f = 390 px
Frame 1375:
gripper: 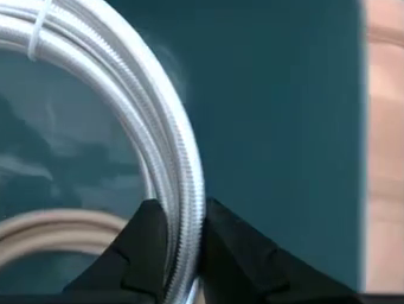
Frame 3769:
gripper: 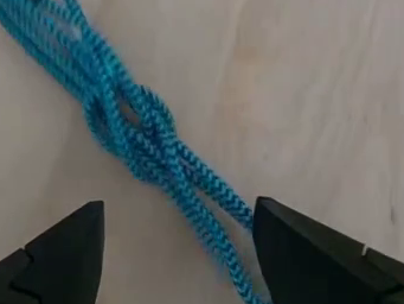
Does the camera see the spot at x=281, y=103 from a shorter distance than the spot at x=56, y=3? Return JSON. {"value": false}
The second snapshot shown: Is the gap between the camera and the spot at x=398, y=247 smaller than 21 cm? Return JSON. {"value": true}
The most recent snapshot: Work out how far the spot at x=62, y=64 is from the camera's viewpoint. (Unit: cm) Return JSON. {"value_cm": 12.2}
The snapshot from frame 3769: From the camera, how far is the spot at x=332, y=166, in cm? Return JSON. {"value_cm": 14.4}
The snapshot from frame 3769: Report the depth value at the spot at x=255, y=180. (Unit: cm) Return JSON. {"value_cm": 13.9}
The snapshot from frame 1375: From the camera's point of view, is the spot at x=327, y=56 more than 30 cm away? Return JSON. {"value": false}
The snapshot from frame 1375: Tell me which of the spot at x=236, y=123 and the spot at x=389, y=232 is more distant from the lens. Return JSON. {"value": "spot at x=389, y=232"}
